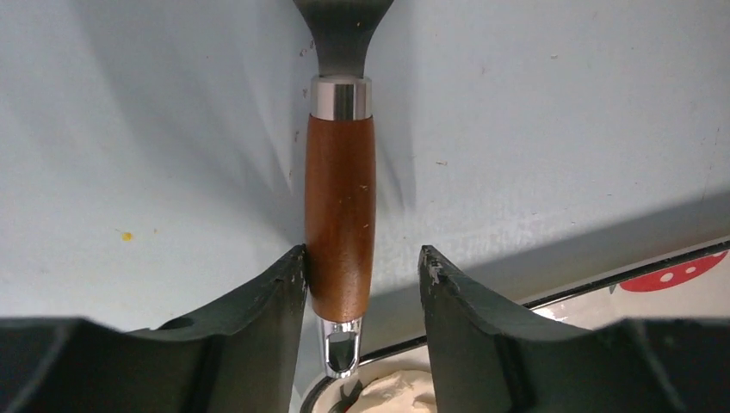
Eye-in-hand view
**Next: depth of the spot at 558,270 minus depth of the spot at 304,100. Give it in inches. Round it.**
3 inches behind.

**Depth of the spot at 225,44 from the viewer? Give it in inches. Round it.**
Looks like 4 inches.

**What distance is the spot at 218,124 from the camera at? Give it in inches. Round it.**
It's 5 inches away.

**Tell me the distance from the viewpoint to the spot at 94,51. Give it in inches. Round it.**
Close to 4 inches.

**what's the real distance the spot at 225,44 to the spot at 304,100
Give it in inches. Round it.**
I get 1 inch.

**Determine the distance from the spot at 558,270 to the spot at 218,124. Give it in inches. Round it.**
Roughly 7 inches in a straight line.

